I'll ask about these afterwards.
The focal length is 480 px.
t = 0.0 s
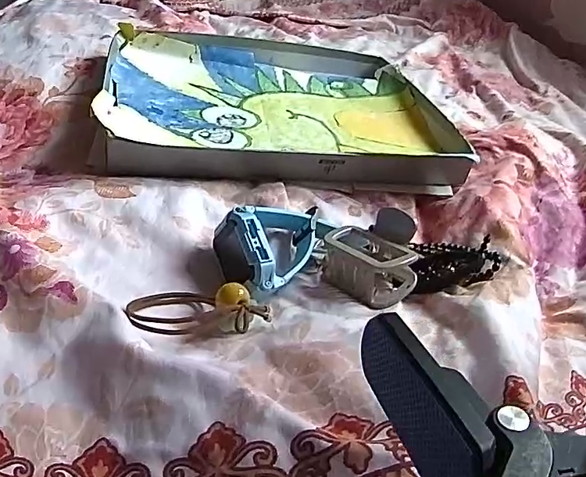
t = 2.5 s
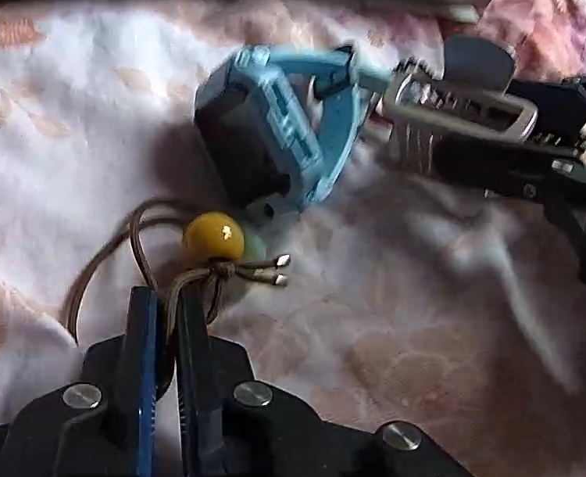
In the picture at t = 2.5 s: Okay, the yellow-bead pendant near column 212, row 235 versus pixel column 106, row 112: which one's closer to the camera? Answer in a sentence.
Between the yellow-bead pendant near column 212, row 235 and pixel column 106, row 112, the one closer to the camera is the yellow-bead pendant near column 212, row 235.
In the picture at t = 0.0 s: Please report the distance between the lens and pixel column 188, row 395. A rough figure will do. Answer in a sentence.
The distance from the camera to pixel column 188, row 395 is 19 cm.
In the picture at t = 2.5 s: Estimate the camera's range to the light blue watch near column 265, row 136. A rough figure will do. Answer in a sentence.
From where the picture was taken, the light blue watch near column 265, row 136 is about 14 cm away.
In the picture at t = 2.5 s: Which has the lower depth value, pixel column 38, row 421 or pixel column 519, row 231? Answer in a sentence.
Between pixel column 38, row 421 and pixel column 519, row 231, the lens is nearest to pixel column 38, row 421.
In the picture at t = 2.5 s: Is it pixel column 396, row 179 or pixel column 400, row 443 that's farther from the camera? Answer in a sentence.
When pixel column 396, row 179 and pixel column 400, row 443 are compared by camera distance, the farther is pixel column 396, row 179.
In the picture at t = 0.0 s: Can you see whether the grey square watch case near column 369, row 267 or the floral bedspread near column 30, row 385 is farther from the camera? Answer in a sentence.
Seen from the camera, of the grey square watch case near column 369, row 267 and the floral bedspread near column 30, row 385 the further one is the grey square watch case.
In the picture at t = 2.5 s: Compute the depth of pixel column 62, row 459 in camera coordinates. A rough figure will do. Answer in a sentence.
The camera is separated from pixel column 62, row 459 by 6 cm.
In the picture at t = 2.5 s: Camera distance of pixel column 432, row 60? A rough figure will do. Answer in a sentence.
The distance between the lens and pixel column 432, row 60 is 27 cm.
